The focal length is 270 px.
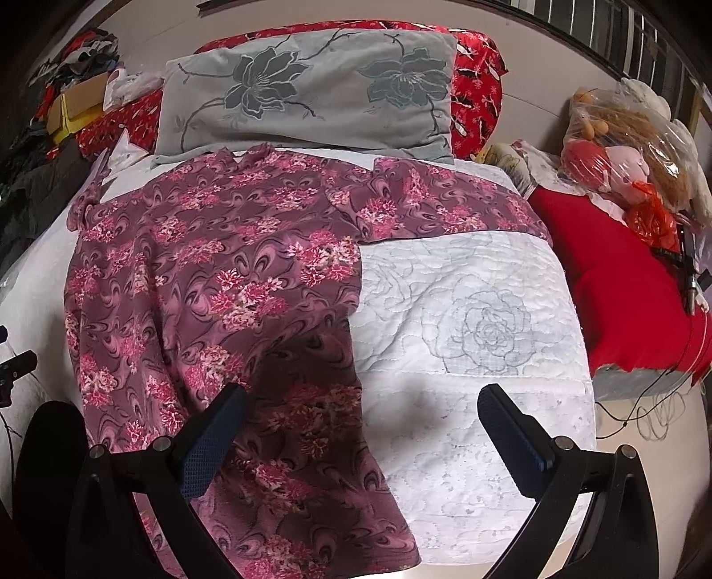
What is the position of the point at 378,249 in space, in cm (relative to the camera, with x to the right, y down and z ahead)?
(2.0, -5.8, 28.5)

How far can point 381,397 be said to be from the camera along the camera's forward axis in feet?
0.661

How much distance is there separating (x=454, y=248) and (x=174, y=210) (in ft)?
1.213

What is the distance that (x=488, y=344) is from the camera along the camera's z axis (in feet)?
0.761

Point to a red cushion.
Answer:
[623, 285]

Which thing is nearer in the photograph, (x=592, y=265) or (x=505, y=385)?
(x=505, y=385)

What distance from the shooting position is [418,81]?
360mm

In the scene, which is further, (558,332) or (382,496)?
(558,332)

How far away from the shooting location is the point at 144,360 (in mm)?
170

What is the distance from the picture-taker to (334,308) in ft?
0.740

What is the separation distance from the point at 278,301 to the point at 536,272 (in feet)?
0.999

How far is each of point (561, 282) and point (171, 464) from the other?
0.425 m

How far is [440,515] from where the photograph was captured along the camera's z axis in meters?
0.153

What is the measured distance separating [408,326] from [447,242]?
0.124m

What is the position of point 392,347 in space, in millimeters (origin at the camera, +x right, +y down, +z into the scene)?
(27, 35, 225)

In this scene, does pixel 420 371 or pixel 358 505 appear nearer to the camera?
pixel 358 505

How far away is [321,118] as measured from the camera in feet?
1.336

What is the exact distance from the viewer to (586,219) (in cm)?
42.0

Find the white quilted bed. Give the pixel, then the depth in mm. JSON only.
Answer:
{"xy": [481, 321], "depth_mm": 244}

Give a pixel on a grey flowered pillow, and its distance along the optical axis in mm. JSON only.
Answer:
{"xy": [307, 88], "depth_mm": 373}
